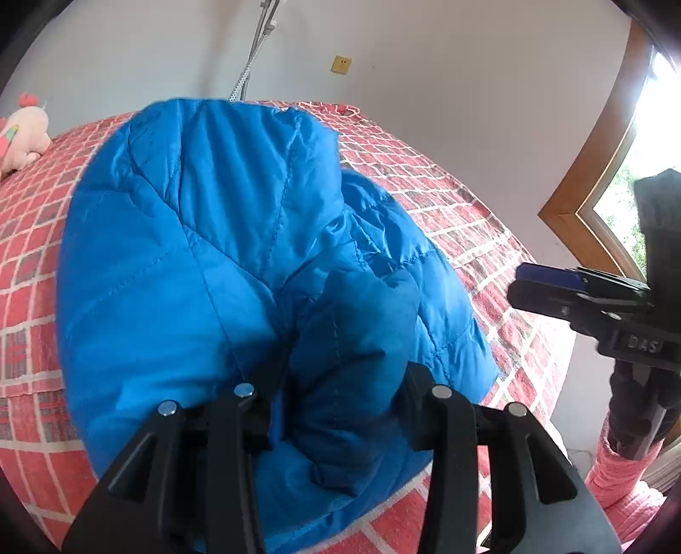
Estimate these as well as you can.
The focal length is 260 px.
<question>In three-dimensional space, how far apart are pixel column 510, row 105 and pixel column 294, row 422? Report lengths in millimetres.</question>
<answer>~1404 millimetres</answer>
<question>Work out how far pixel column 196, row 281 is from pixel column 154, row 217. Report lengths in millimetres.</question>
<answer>~39 millimetres</answer>
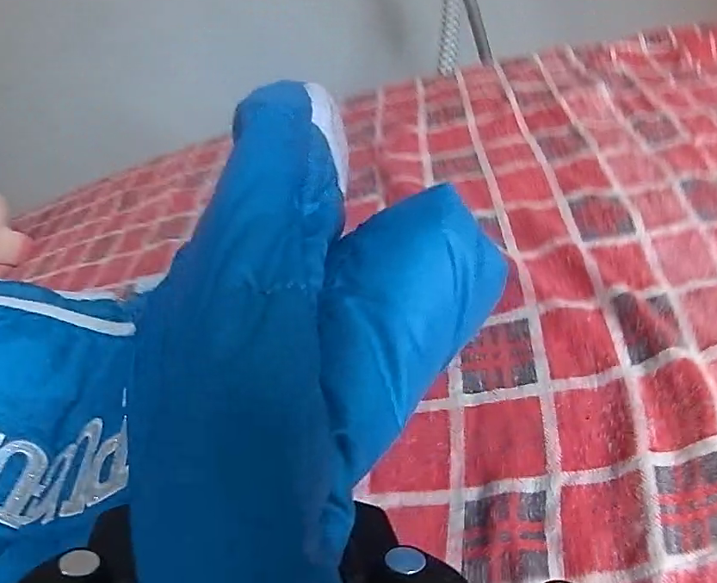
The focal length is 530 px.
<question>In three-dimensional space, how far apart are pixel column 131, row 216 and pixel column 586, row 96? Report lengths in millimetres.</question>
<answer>~496 millimetres</answer>
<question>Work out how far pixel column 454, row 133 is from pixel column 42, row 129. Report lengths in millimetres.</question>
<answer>~1061 millimetres</answer>
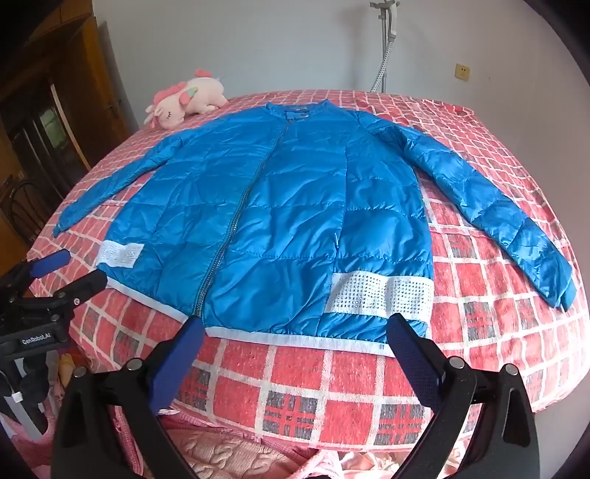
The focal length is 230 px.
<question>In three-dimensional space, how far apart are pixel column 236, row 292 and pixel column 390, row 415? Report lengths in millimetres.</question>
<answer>~176 millimetres</answer>
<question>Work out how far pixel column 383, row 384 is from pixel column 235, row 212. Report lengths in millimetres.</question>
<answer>~241 millimetres</answer>
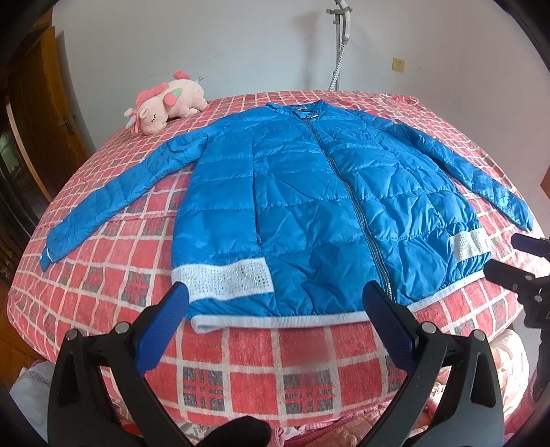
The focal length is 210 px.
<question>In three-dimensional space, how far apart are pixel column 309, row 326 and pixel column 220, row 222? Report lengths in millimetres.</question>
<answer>~150 millimetres</answer>
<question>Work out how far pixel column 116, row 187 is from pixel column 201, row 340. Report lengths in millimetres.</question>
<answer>~349 millimetres</answer>
